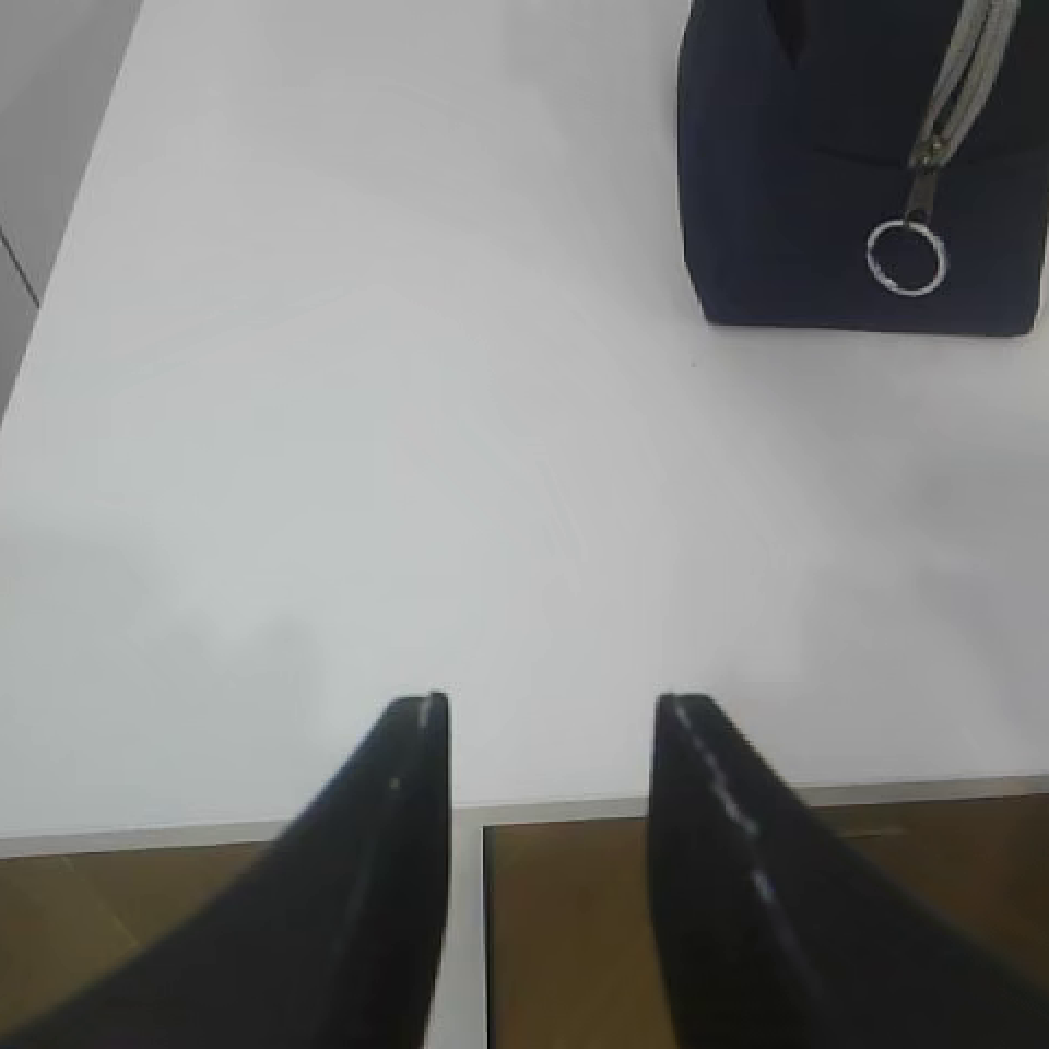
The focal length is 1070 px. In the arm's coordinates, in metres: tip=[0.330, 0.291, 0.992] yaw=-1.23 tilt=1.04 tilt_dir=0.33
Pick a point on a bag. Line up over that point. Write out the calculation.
Bag: pixel (859, 164)
Going straight down, the gripper lands: below the image
Gap right in the image: about 0.109 m
Gap up in the image: about 0.269 m
Image right, in the arm's axes = (cos(yaw), sin(yaw)) = (cos(-1.23), sin(-1.23)) = (0.334, -0.942)
Image up, in the arm's axes = (-sin(yaw), cos(yaw)) = (0.942, 0.334)
Move = gap right * image right + gap up * image up = 0.109 * (0.334, -0.942) + 0.269 * (0.942, 0.334) = (0.290, -0.013) m
Goal = tip + move = (0.330, 0.291) + (0.290, -0.013) = (0.620, 0.278) m
Distance to move = sqrt(0.290^2 + (-0.013)^2) = 0.290 m
Lined up before moving (within 0.02 m)? 0.290 >= 0.02, so no
